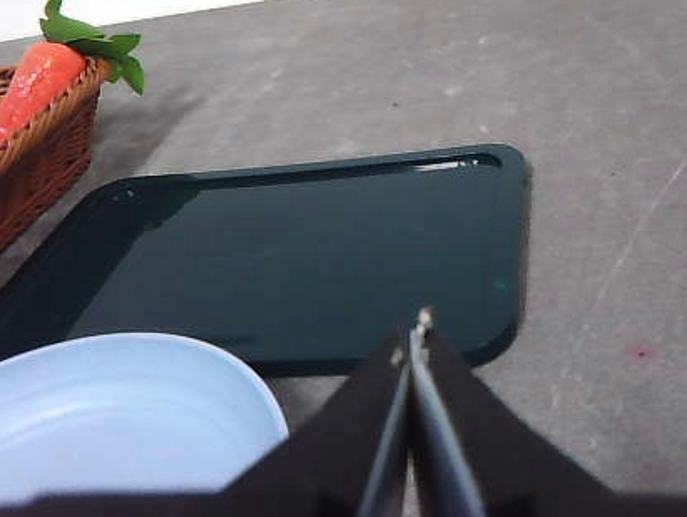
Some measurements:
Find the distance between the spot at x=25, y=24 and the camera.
About 81 cm
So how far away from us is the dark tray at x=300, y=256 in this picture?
About 37 cm
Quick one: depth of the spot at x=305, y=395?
About 31 cm
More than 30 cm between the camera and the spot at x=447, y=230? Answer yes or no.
Yes
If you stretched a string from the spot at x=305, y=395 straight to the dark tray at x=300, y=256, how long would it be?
About 9 cm
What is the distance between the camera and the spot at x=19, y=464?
About 31 cm
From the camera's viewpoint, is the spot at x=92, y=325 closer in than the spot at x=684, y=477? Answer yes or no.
No
